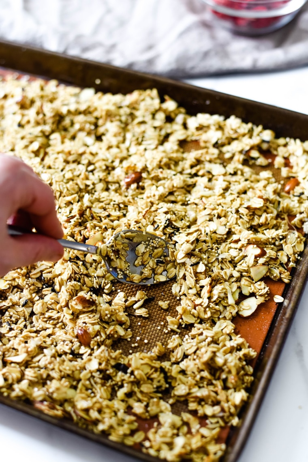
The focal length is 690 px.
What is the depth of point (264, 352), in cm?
61.9
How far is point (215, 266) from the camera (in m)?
0.657
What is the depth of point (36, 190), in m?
0.565
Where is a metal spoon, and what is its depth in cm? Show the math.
Location: (123, 255)
Endpoints: (7, 229), (166, 263)
Apparent size = √((166 - 7)² + (263 - 229)²) = 163 px
Physical size ≈ 15.5 cm
Depth = focal length · physical size / apparent size = 690 · 15.5 / 163 = 65.6 cm
